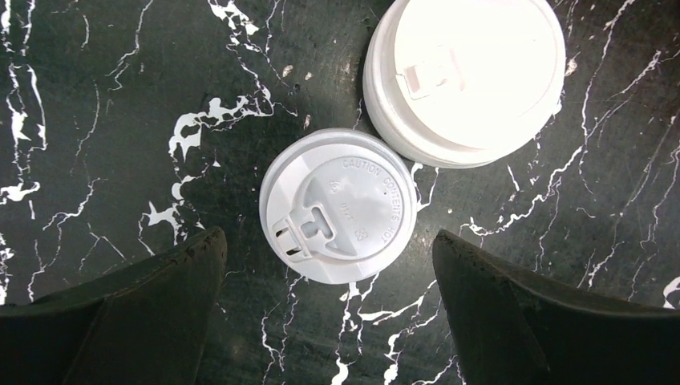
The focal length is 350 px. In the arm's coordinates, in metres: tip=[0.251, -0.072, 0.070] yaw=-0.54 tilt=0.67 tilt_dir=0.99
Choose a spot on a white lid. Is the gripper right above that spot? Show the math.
White lid: pixel (338, 188)
Where the gripper would land: (326, 214)
Gap right in the picture ~ 0.006 m
Gap up in the picture ~ 0.014 m
Picture right, in the arm's axes = (cos(yaw), sin(yaw)) = (cos(-0.54), sin(-0.54)) = (0.858, -0.514)
Picture up, in the arm's axes = (-sin(yaw), cos(yaw)) = (0.514, 0.858)
Move = gap right * picture right + gap up * picture up = 0.006 * (0.858, -0.514) + 0.014 * (0.514, 0.858) = (0.012, 0.009) m
New position = tip + move = (0.251, -0.072) + (0.012, 0.009) = (0.263, -0.063) m
Distance to move = sqrt(0.012**2 + 0.009**2) = 0.015 m
Lined up (within 0.02 m)? 0.015 < 0.02, so yes
